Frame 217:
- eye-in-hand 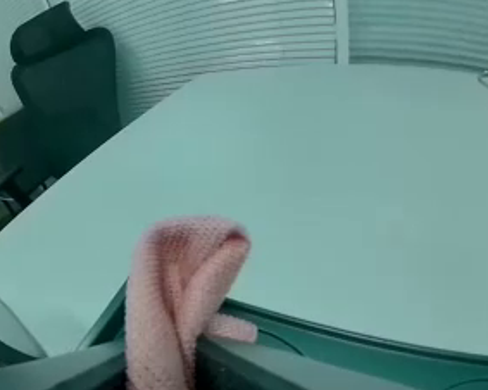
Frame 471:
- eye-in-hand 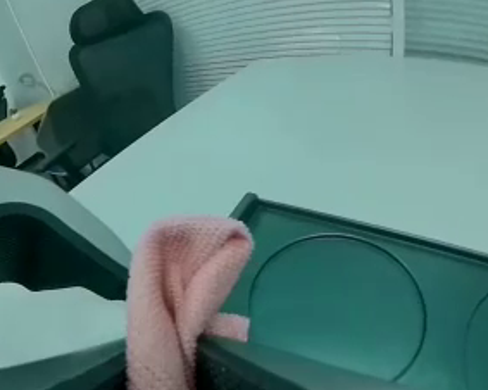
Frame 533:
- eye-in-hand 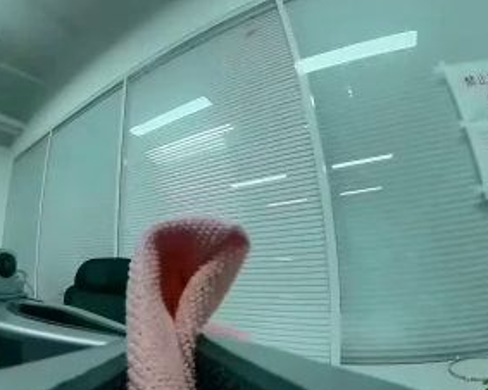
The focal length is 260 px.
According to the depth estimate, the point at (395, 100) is 88.5 cm from the camera.
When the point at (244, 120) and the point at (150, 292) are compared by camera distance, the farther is the point at (244, 120).
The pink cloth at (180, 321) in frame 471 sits 8.6 cm from the camera.
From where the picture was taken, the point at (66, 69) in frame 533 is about 198.0 cm away.
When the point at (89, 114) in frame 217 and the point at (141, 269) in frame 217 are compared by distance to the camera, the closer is the point at (141, 269) in frame 217.
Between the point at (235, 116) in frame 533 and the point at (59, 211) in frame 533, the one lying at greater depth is the point at (59, 211) in frame 533.
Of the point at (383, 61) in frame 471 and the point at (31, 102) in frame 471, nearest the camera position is the point at (383, 61) in frame 471.
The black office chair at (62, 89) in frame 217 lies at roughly 78.5 cm from the camera.
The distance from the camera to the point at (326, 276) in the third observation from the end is 19.2 cm.
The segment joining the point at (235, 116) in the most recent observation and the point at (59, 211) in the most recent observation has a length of 145.0 cm.
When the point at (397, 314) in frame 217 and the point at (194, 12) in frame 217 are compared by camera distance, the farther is the point at (194, 12) in frame 217.
